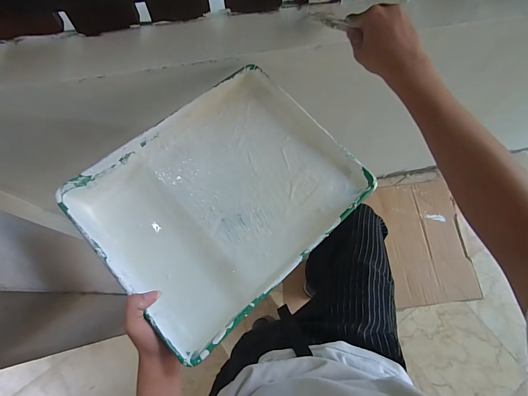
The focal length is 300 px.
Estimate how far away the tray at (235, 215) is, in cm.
43.0
